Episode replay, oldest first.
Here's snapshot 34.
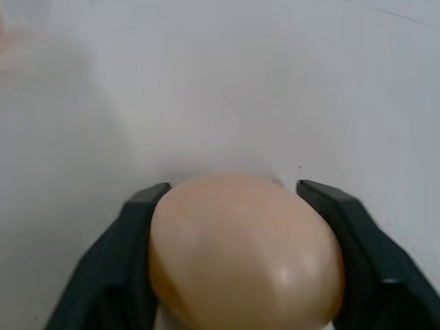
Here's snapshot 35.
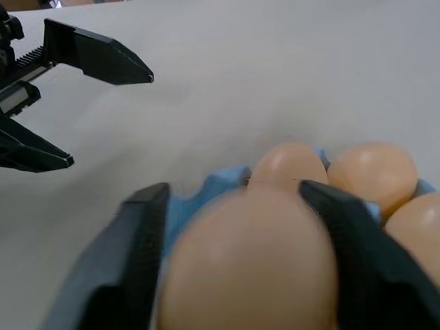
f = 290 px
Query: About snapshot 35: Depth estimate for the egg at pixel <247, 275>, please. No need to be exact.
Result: It's about 6 cm away.
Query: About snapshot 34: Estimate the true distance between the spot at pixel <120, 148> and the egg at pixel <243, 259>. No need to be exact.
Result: The distance is about 8 cm.
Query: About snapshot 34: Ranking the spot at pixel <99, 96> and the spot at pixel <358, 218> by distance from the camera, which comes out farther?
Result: the spot at pixel <99, 96>
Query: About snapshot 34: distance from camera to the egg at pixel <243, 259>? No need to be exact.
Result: 6 cm, roughly.
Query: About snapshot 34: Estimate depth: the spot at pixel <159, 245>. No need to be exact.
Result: It's about 7 cm away.
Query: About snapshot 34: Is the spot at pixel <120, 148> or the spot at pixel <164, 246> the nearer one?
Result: I'd say the spot at pixel <164, 246>.
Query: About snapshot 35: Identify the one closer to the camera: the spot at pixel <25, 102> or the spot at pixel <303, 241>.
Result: Looks like the spot at pixel <303, 241>.
